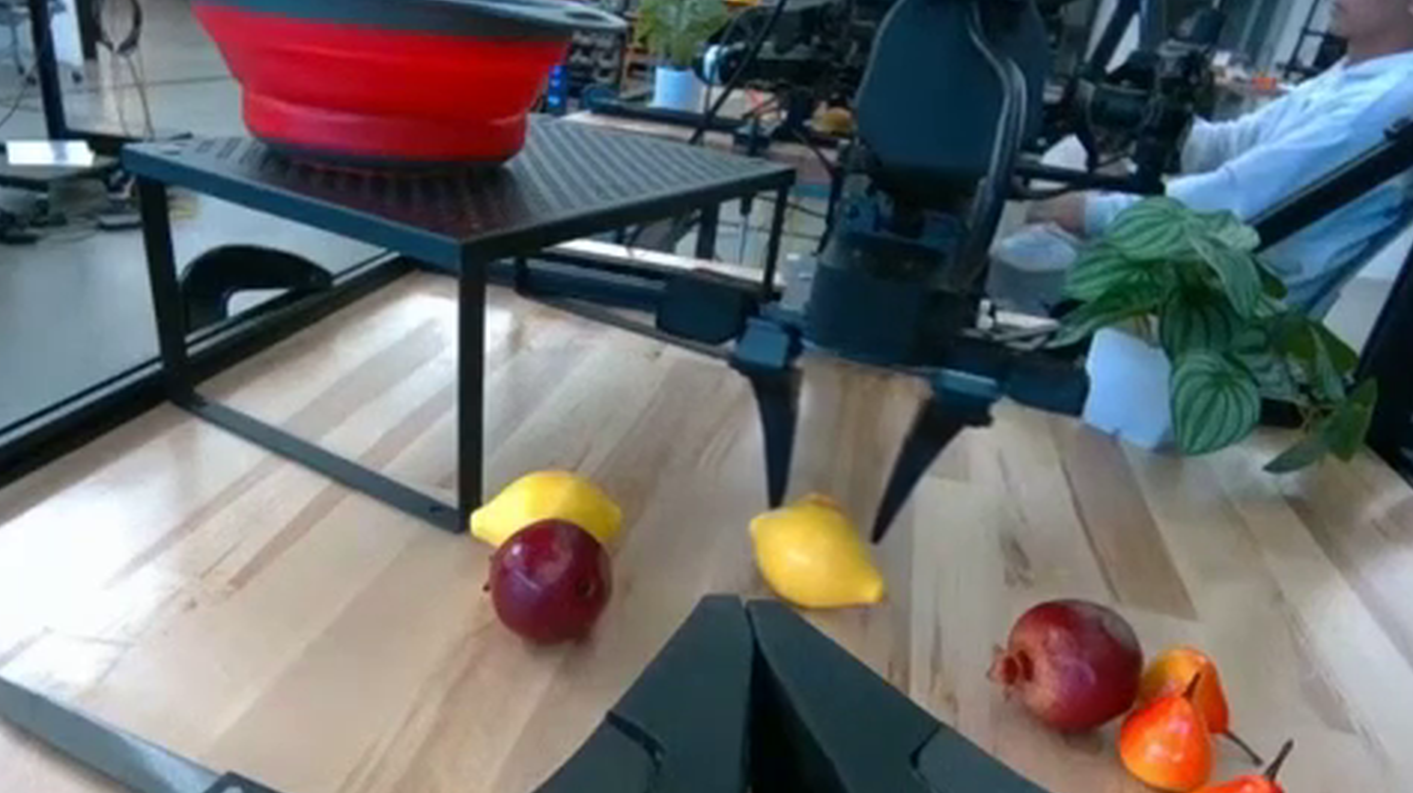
Prompt: Which side of the yellow lemon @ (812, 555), left or right from the camera's view, is farther from the fruit @ (1065, 666) for a hand to reach in?
Response: left

Prompt: Keeping the yellow lemon visible while masking the fruit @ (1065, 666), from which side of the image should a card slide in: right or left?
Response: right

